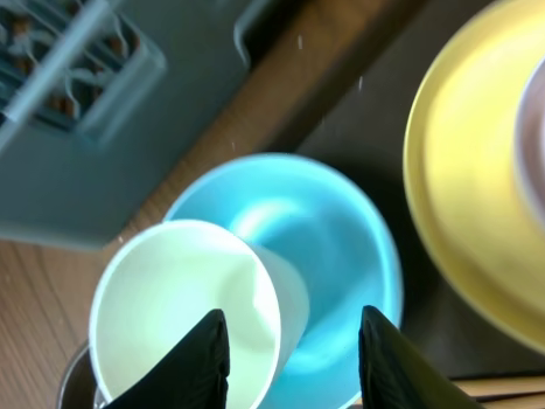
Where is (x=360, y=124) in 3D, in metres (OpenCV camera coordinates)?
(0.051, -0.046, 0.217)

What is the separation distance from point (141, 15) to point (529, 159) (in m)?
0.199

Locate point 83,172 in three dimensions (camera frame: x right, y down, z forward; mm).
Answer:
(-99, -17, 201)

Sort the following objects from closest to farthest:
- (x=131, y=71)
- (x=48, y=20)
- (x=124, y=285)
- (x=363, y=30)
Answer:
(x=124, y=285) → (x=131, y=71) → (x=363, y=30) → (x=48, y=20)

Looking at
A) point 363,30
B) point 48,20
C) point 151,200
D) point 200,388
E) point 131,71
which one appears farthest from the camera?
point 48,20

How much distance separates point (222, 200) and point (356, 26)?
0.136m

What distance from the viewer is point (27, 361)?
0.847 ft

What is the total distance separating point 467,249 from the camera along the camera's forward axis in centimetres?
18.7

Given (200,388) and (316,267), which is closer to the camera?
(200,388)

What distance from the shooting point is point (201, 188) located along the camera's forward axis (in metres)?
0.185

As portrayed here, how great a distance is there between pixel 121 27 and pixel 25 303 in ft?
0.670

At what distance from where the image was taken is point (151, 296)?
161 millimetres

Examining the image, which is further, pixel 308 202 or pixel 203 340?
pixel 308 202

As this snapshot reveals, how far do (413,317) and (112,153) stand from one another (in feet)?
0.593

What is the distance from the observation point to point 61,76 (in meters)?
0.161

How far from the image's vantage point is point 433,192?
194 mm

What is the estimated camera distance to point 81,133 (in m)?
0.189

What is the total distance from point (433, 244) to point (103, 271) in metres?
0.204

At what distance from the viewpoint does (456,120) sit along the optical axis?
19.5cm

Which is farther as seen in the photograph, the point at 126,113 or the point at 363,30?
the point at 363,30

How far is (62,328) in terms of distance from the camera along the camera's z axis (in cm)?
25.4

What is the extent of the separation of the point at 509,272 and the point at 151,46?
0.675 feet

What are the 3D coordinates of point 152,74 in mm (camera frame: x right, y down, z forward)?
(-61, -66, 193)
